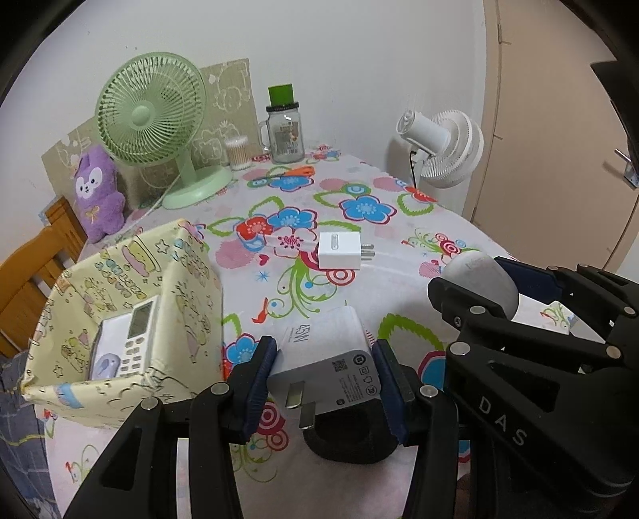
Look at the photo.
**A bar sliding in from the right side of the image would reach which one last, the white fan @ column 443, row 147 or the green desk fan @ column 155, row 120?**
the green desk fan

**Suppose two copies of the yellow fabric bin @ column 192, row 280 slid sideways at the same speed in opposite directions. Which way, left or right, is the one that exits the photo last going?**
right

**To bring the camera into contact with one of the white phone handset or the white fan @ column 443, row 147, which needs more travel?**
the white fan

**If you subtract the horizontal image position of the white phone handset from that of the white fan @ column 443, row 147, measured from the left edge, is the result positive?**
yes

